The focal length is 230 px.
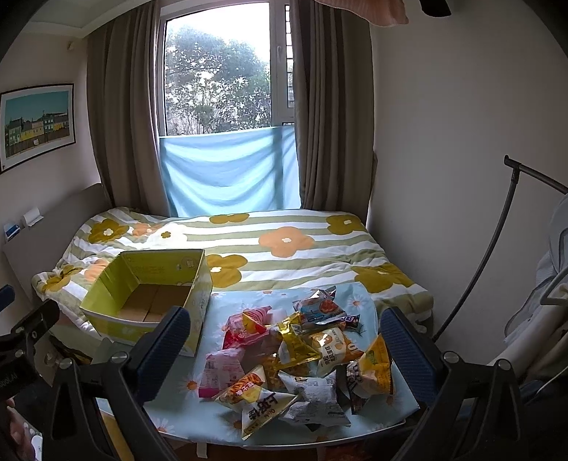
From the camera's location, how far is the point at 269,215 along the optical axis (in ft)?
4.772

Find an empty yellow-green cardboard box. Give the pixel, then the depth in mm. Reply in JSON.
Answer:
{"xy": [152, 288], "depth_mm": 592}

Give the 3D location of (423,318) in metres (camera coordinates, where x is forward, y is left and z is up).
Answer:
(0.790, -0.612, -0.374)

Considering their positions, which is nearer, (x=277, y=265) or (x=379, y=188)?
(x=277, y=265)

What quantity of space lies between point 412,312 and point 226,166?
60.37 inches

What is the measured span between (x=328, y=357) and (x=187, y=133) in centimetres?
174.9

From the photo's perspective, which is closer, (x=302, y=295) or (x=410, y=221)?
(x=302, y=295)

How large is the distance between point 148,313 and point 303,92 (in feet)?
4.727

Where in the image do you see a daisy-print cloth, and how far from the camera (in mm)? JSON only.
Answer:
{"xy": [404, 397], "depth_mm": 283}

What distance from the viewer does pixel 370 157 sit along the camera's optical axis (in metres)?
1.400

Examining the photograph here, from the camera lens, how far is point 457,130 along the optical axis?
1.986ft

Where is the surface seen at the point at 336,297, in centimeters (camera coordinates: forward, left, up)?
(57.7, -14.1, -18.0)

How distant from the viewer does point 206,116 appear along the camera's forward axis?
1.495 metres

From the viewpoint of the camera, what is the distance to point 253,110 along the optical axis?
4.956ft

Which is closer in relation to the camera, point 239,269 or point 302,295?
point 302,295

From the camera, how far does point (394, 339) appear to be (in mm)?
93

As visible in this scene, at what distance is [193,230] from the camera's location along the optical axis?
131.0 cm

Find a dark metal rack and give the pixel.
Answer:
(500, 229)

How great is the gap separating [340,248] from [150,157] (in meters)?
1.453

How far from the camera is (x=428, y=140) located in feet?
2.650
